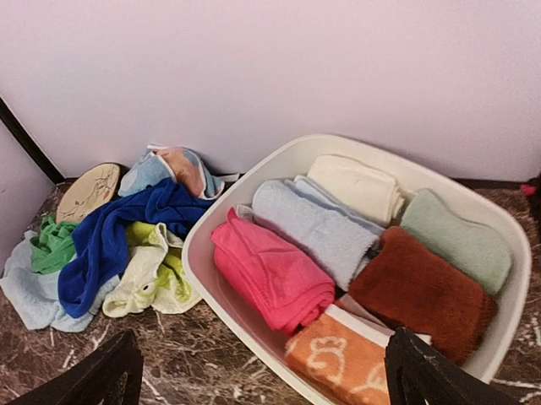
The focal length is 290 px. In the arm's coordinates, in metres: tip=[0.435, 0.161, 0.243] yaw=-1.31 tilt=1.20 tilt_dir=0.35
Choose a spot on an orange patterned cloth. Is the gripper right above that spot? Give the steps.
Orange patterned cloth: at (341, 356)
Going straight down, the gripper lands at: (305, 388)
Gap right in the picture ≈ 0.032 m
Gap up in the picture ≈ 0.027 m
Picture right, in the arm's axes = (cos(yaw), sin(yaw)) = (cos(-1.31), sin(-1.31)) = (0.258, -0.966)
Picture up, in the arm's axes = (-sin(yaw), cos(yaw)) = (0.966, 0.258)
Move = gap right * picture right + gap up * picture up = 0.032 * (0.258, -0.966) + 0.027 * (0.966, 0.258) = (0.034, -0.024) m
Goal = tip + move = (0.435, 0.161) + (0.034, -0.024) = (0.469, 0.137) m
Length of the move = sqrt(0.034^2 + (-0.024)^2) = 0.042 m
Lined up (within 0.02 m)? 0.042 >= 0.02, so no
